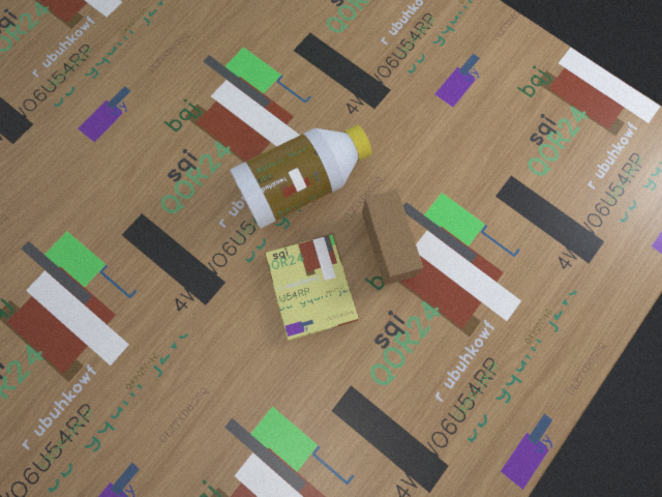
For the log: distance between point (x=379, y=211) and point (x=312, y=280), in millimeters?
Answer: 84
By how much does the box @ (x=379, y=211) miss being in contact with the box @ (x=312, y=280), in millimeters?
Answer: 32
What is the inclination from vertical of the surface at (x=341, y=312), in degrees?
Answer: 90
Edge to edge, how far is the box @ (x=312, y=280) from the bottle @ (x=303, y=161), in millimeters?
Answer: 22
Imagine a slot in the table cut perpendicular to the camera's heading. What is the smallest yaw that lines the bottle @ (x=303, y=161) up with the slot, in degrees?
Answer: 28
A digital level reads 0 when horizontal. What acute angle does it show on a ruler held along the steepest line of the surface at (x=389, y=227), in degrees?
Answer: 0
